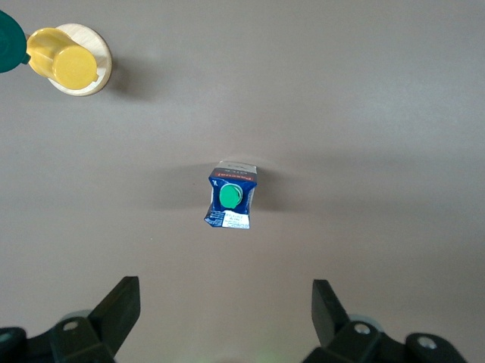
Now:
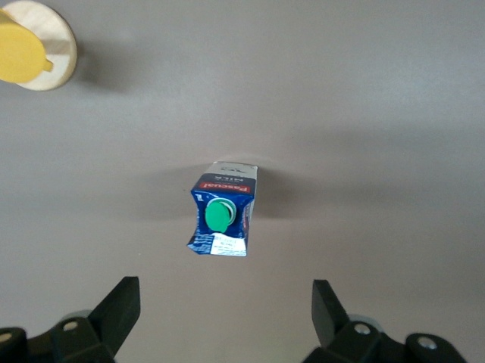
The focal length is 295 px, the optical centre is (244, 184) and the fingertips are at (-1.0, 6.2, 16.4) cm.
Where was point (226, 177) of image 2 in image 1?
[234, 170]
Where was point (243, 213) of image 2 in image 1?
[248, 196]
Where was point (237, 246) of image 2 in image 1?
[243, 221]
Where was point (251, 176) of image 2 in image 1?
[253, 171]
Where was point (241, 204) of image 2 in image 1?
[246, 189]
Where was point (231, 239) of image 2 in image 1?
[238, 215]
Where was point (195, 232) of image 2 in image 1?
[211, 208]
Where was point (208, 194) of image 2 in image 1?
[221, 180]
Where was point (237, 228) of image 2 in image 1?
[243, 207]
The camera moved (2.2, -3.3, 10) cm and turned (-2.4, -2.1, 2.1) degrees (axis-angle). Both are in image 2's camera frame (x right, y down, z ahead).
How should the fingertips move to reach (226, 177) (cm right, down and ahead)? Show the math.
In image 1: (234, 170)
Lens distortion: small
Without the rotation = (234, 170) rotated by (2.4, 2.1, -2.1) degrees = (244, 158)
Shift in y = 158 - 177 = -19 px
Pixels from centre = 158 - 184 = -26 px
Depth = (focal length * move down - pixels from centre * move ahead) / shift = (295 * (-3.3) - (-26) * 10) / (-19) = (-973.5 - (-260)) / (-19) = -713.5 / (-19) = 37.6 cm
Right of the camera = (x - centre x) * depth / focal length = (226 - 244) * 37.6 / 295 = -2.3 cm
Down from the camera = (y - centre y) * depth / focal length = (177 - 184) * 37.6 / 295 = -0.9 cm
From the fingertips = (right, down, depth) - fingertips = (-2.3, -0.9, 37.6) - (-1.0, 6.2, 16.4) = (-1.3, -7.1, 21.2) cm
Would closing now pinch that exact spot? no
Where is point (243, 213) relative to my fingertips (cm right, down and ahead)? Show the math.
In image 1: (248, 196)
Lens distortion: small
Without the rotation = (248, 196) rotated by (2.4, 2.1, -2.1) degrees = (259, 183)
Shift in y = 183 - 213 = -30 px
Pixels from centre = 183 - 184 = -1 px
Depth = (focal length * move down - pixels from centre * move ahead) / shift = (295 * (-3.3) - (-1) * 10) / (-30) = (-973.5 - (-10)) / (-30) = -963.5 / (-30) = 32.1 cm
Right of the camera = (x - centre x) * depth / focal length = (243 - 244) * 32.1 / 295 = -0.1 cm
Down from the camera = (y - centre y) * depth / focal length = (213 - 184) * 32.1 / 295 = 3.2 cm
From the fingertips = (right, down, depth) - fingertips = (-0.1, 3.2, 32.1) - (-1.0, 6.2, 16.4) = (0.9, -3.0, 15.7) cm
Would closing now pinch that exact spot? no
